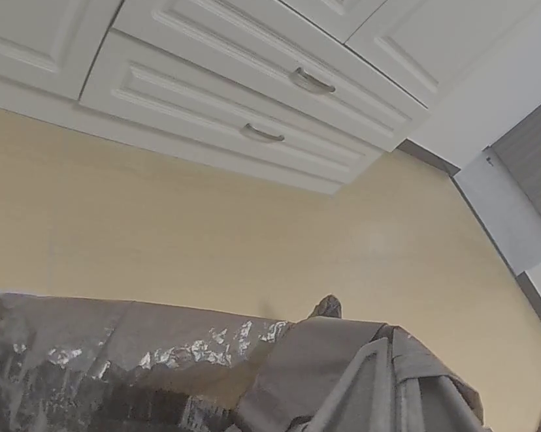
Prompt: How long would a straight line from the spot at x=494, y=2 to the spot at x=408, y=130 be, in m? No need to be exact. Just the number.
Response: 0.44

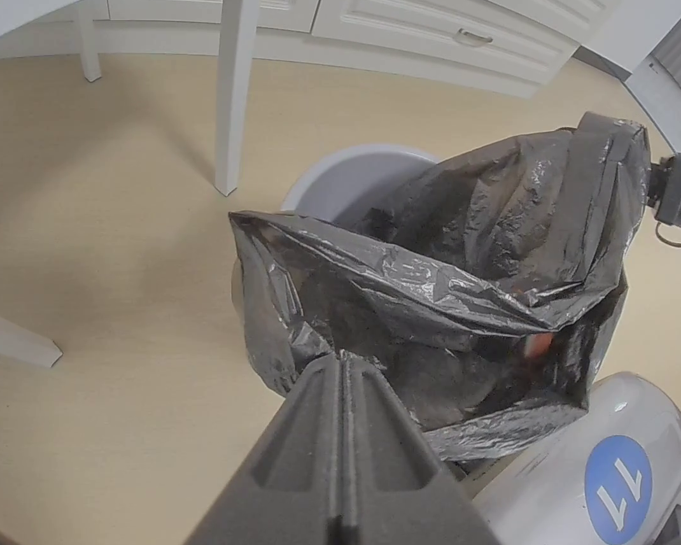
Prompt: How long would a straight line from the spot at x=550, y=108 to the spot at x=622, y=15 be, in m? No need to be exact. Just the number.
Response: 1.15

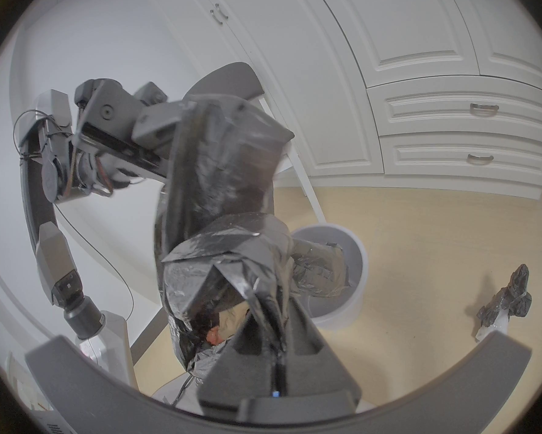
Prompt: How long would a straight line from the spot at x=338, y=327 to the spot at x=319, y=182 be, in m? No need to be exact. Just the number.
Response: 0.74

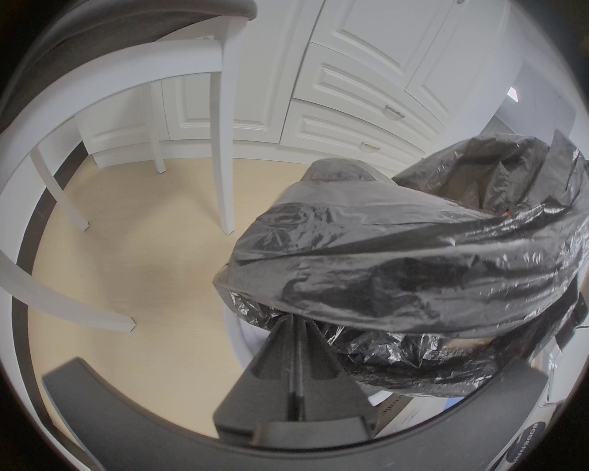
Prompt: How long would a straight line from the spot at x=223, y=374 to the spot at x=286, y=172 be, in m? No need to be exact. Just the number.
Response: 0.65

